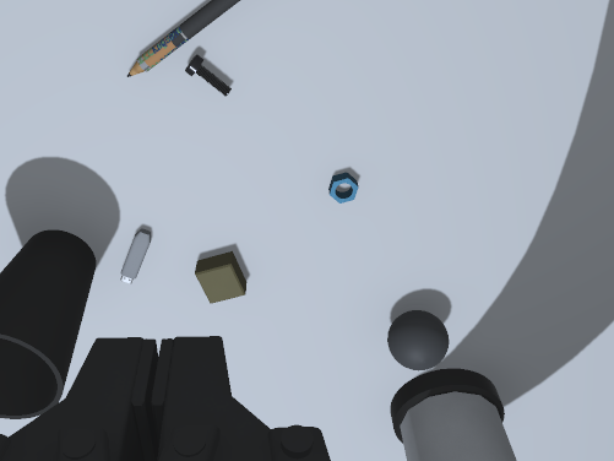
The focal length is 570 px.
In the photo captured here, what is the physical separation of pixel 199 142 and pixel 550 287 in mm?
267

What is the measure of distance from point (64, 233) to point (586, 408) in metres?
0.443

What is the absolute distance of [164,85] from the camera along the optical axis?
321 mm

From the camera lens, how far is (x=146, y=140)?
33.9 cm

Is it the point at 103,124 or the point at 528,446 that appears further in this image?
the point at 528,446

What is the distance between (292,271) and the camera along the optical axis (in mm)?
398

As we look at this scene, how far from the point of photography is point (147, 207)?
0.364m

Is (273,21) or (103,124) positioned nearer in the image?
(273,21)

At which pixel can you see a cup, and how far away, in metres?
[25, 316], 0.292 metres

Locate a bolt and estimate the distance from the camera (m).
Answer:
(206, 75), 0.311 m

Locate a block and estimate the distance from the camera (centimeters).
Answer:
(221, 277), 37.7 centimeters

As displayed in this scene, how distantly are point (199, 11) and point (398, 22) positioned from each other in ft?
0.345

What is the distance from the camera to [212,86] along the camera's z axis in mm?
323

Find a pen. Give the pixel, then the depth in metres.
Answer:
(207,14), 0.293 metres

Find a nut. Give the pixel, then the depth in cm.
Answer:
(347, 194), 36.0 cm

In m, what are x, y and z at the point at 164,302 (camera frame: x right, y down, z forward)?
(-0.104, 0.053, 0.409)

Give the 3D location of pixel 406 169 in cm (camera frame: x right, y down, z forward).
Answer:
(6.1, -3.7, 35.8)

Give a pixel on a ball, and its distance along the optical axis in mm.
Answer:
(418, 340), 389 mm

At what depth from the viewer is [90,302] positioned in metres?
0.406

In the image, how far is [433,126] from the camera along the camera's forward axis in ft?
1.124

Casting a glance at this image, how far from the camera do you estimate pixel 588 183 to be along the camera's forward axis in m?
0.369

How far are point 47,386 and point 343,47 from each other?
25.7 centimetres
